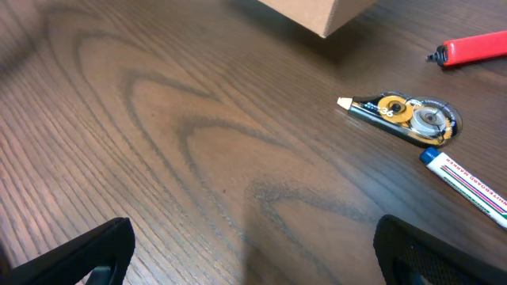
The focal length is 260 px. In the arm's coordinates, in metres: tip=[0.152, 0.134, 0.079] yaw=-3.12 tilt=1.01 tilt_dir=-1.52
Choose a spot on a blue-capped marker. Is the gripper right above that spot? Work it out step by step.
Blue-capped marker: at (479, 194)
Where the gripper would land: (258, 268)
Offset right in the image ≈ 0.156 m
Offset up in the image ≈ 0.046 m
Image right, in the arm's axes = (cos(yaw), sin(yaw)) = (cos(-3.12), sin(-3.12)) = (-1.000, -0.022)
Image up, in the arm's axes = (-sin(yaw), cos(yaw)) = (0.022, -1.000)
Move = offset right · image right + offset up · image up = 0.156 · (-1.000, -0.022) + 0.046 · (0.022, -1.000) = (-0.155, -0.049) m
Target = tip + move = (0.152, 0.134) + (-0.155, -0.049) = (-0.003, 0.085) m
Distance to move = √((-0.155)² + (-0.049)²) = 0.163 m
Lined up (within 0.02 m)? 0.163 ≥ 0.02, so no
